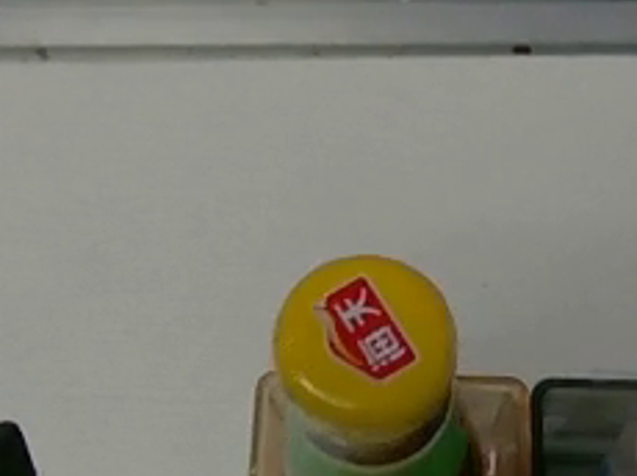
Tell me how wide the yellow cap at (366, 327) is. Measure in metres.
Somewhere near 0.031 m.
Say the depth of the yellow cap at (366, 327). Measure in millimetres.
190 mm.
